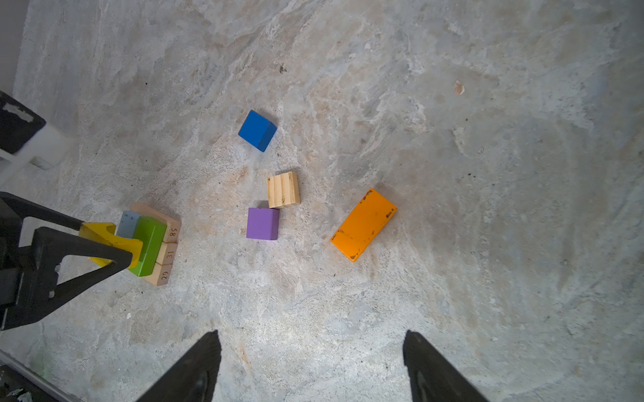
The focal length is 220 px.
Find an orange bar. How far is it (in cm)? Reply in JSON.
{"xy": [363, 224], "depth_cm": 19.8}
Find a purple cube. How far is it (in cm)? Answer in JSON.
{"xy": [262, 223], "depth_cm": 22.9}
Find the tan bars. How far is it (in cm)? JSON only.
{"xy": [170, 244], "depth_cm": 27.4}
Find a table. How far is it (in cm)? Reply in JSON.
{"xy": [488, 104], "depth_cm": 18.6}
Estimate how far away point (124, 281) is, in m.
0.31
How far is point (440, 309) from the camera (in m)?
0.19
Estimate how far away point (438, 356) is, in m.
0.08
